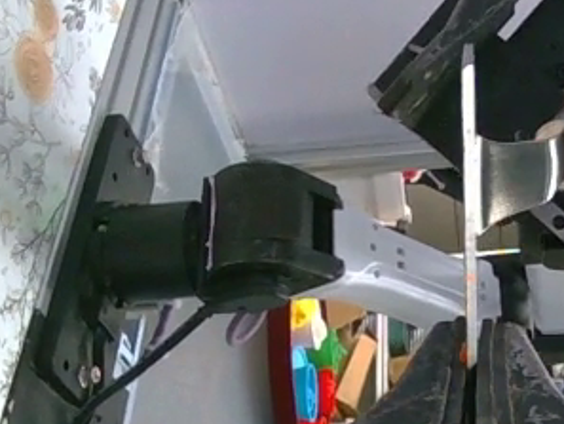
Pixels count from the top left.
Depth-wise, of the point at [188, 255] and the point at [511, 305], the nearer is the point at [188, 255].
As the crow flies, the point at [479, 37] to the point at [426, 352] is 18.1 cm.
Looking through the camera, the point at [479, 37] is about 27.3 cm away.
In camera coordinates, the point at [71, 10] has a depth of 58.1 cm.
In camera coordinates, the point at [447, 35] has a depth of 25.7 cm.
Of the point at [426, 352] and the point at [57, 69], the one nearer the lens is the point at [426, 352].
